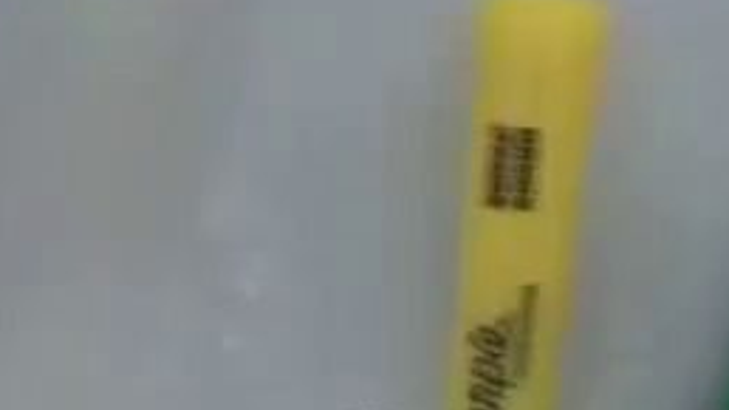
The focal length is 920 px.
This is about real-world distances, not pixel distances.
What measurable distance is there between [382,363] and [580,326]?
0.116ft

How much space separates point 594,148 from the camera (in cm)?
15.5

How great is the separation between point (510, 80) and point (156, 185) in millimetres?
63

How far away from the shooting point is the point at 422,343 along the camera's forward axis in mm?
159

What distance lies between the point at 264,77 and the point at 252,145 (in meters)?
0.011

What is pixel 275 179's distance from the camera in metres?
0.158

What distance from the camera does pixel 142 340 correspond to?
16.1 centimetres

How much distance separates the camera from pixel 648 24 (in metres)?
0.154

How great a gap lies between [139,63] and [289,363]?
56mm

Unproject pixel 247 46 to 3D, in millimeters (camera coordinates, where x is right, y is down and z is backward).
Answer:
(-19, -25, -157)

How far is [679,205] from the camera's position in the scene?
0.155 m

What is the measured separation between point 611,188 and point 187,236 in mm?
73

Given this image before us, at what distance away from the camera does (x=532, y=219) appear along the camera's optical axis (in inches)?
5.11

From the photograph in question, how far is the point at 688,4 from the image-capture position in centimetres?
15.3

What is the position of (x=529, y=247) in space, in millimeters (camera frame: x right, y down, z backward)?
(24, 6, -130)

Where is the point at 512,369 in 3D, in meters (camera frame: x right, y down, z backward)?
(0.022, 0.024, -0.130)

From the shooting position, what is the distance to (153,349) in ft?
0.529

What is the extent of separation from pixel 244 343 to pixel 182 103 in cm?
4.2
